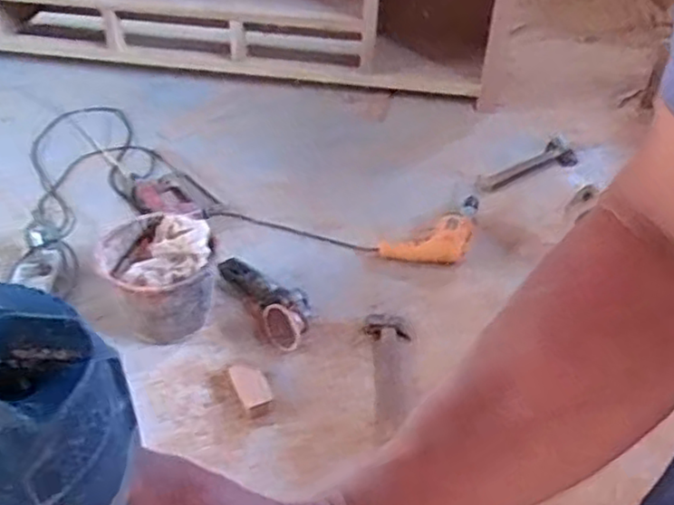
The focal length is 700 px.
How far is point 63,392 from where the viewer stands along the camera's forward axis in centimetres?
17.3

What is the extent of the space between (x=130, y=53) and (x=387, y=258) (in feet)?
3.43

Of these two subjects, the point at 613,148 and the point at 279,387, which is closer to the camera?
the point at 279,387

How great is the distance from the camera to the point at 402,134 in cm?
202.8

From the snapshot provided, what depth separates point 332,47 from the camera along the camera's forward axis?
2073 millimetres

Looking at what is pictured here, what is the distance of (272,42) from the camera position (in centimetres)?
213.3

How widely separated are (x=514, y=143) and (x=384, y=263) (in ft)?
2.46

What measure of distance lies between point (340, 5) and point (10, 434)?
6.208ft

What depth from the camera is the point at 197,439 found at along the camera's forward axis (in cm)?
120.7

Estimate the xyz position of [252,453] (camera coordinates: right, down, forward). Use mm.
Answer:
(-146, 346, 1210)

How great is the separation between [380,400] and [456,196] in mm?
827

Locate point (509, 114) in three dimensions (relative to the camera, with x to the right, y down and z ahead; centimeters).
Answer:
(52.6, -42.1, 214.6)

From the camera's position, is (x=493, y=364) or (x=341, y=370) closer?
(x=493, y=364)

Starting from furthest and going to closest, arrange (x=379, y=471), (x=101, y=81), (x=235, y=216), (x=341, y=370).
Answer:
(x=101, y=81), (x=235, y=216), (x=341, y=370), (x=379, y=471)

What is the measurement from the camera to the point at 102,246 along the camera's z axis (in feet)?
4.34

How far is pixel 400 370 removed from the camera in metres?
1.37

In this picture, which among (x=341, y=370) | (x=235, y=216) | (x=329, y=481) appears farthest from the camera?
(x=235, y=216)

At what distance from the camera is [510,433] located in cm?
30.3

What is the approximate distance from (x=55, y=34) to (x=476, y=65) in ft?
4.19

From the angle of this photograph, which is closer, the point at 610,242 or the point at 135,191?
the point at 610,242

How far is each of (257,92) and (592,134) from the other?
3.392 ft

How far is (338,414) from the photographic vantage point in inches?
50.54

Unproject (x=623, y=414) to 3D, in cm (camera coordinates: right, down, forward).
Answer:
(12.5, 7.0, 30.7)
